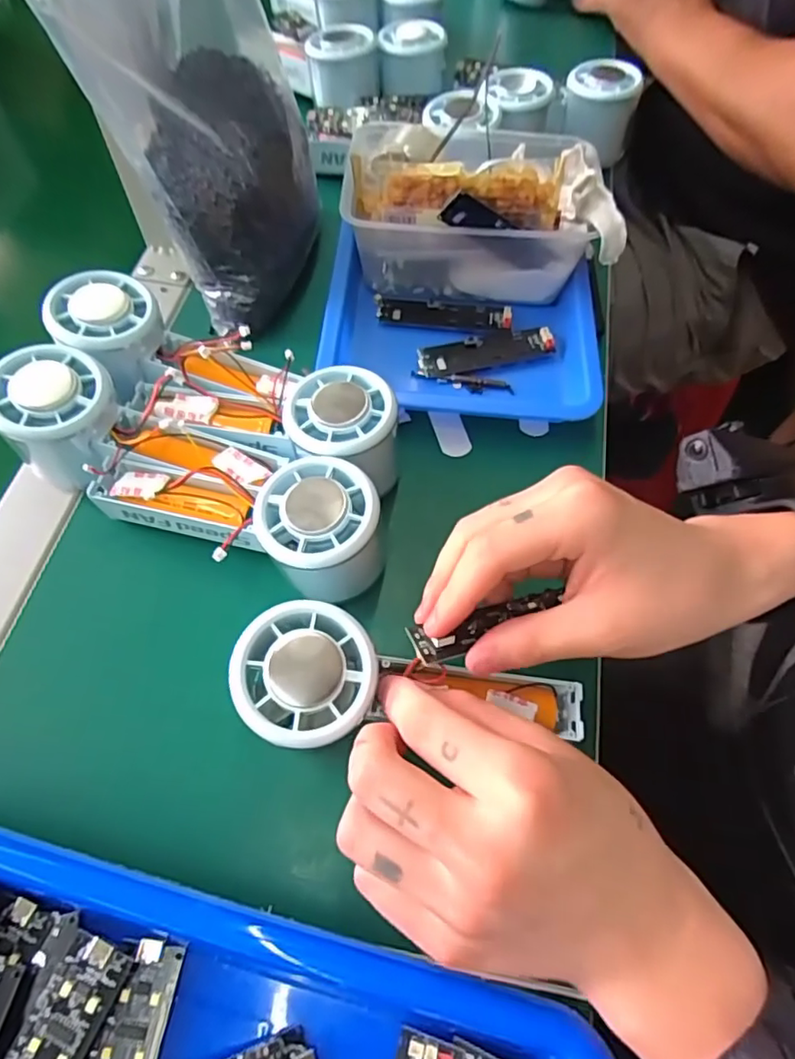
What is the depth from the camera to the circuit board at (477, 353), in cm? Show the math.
Edges: (417, 368), (555, 338)
Physical size across the view ≈ 9.4 cm
Size in the image = √((555 - 417)² + (368 - 338)²) = 141 px
Focal length ≈ 570 px
Depth = focal length × physical size / size in the image = 570 × 9.4 / 141 = 38.0 cm
